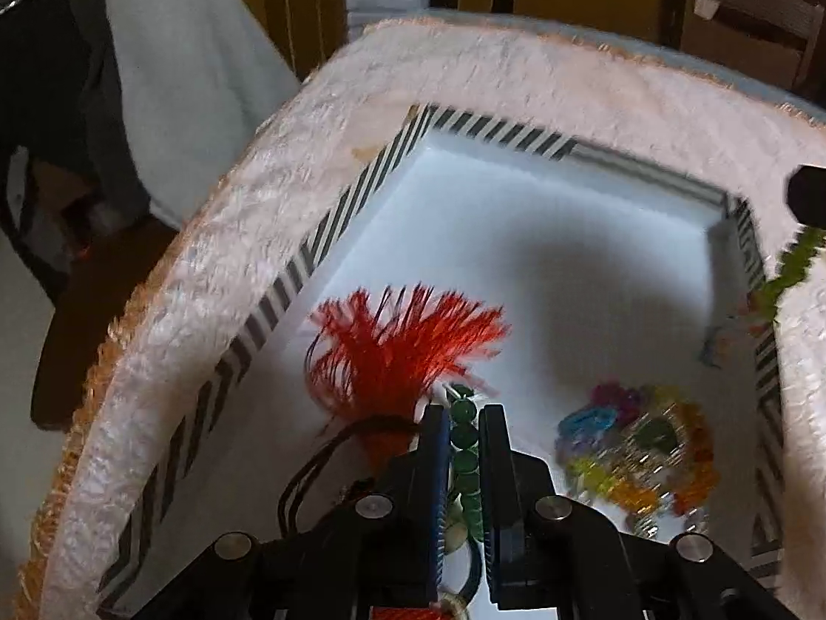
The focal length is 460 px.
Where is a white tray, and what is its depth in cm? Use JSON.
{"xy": [611, 261], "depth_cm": 25.5}
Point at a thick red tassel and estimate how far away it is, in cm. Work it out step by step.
Position in the image: (369, 361)
Edge pixels: (306, 360), (494, 343)
Size in the image = sqrt((494 - 306)**2 + (360 - 343)**2) = 189 px
Physical size ~ 8.8 cm
Depth = focal length * physical size / size in the image = 460 * 8.8 / 189 = 21.4 cm
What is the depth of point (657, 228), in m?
0.277
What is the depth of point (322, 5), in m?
0.881
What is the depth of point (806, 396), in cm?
20.7
